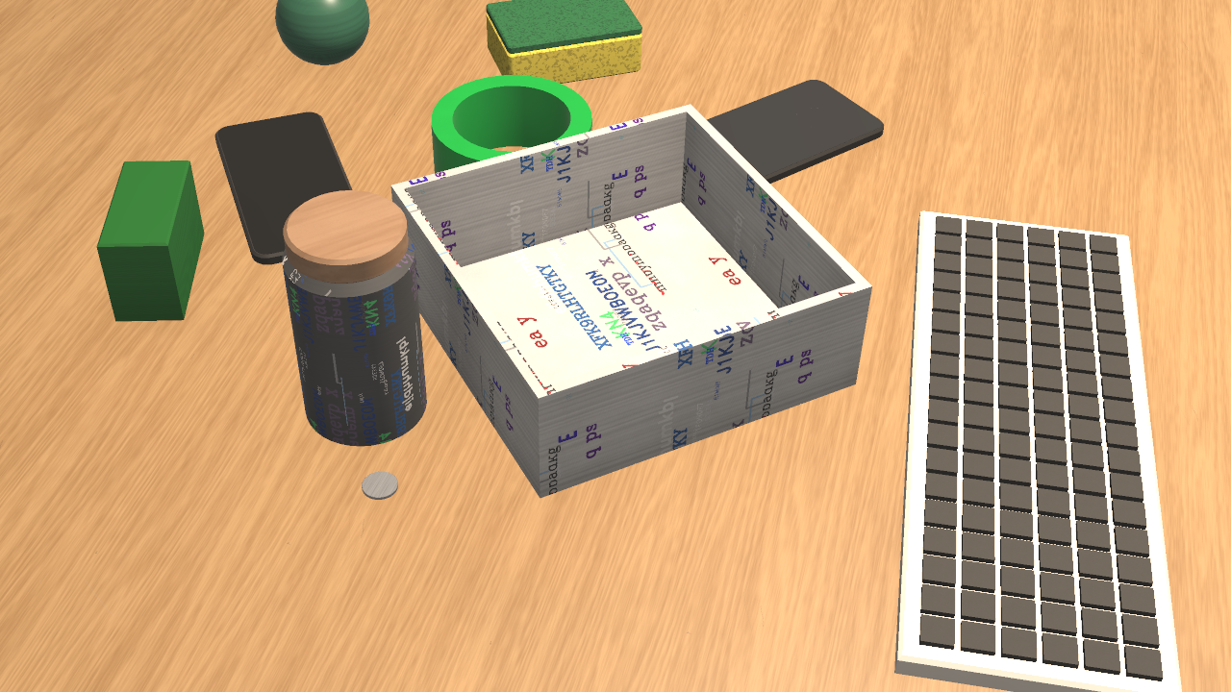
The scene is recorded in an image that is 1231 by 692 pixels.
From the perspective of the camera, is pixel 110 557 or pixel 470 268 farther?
pixel 470 268

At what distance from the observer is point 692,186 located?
3.218ft

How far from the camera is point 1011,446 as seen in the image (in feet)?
2.70

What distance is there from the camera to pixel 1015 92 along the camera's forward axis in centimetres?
111.7

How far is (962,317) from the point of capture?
905mm

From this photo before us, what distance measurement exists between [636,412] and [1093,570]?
241 millimetres

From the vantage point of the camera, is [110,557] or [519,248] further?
[519,248]

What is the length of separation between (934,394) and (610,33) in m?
0.39

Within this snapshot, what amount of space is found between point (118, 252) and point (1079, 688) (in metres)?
0.56

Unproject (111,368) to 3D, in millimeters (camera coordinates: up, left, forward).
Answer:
(-13, 287, 878)

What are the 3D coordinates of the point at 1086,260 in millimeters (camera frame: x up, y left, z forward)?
(52, -287, 943)

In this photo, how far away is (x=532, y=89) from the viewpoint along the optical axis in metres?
1.02

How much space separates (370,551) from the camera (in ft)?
2.56

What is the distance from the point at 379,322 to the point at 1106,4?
719 mm

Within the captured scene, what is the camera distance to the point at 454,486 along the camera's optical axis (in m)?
0.81

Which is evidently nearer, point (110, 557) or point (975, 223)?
point (110, 557)

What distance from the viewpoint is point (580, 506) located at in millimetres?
806
